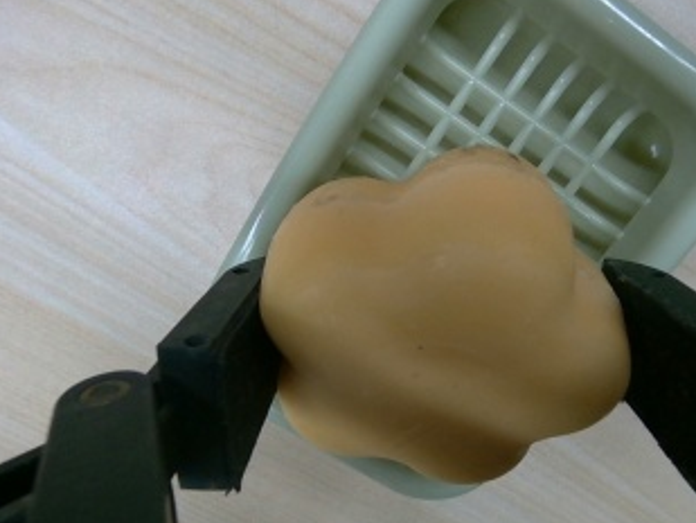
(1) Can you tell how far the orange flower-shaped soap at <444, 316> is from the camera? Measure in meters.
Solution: 0.069 meters.
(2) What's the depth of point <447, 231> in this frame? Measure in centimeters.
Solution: 6.7 centimeters.
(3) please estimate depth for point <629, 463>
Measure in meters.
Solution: 0.155 meters.
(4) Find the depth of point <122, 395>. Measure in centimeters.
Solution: 6.9 centimeters.
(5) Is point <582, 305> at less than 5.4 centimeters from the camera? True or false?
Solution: False.
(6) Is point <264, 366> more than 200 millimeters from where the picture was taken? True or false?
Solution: False.
